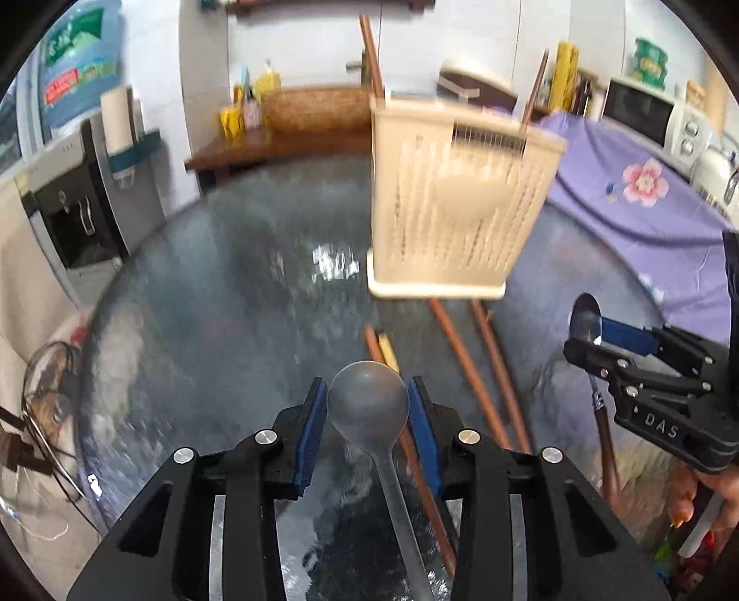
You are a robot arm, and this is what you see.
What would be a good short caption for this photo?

Two grippers at work over a round kitchen table.

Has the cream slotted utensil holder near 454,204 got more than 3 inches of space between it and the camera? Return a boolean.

True

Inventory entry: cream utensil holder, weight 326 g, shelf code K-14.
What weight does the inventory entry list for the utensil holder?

326 g

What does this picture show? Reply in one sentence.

A gripper is over a dark round table with a metal spoon between its jaws, while another gripper is at the right and a cream slotted holder and wooden sticks are on the table.

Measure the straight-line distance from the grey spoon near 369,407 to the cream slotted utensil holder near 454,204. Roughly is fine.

6 inches

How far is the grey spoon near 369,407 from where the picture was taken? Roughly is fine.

5 inches

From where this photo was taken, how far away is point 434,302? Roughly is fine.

9 inches

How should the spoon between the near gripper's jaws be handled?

Grip it firmly but gently.

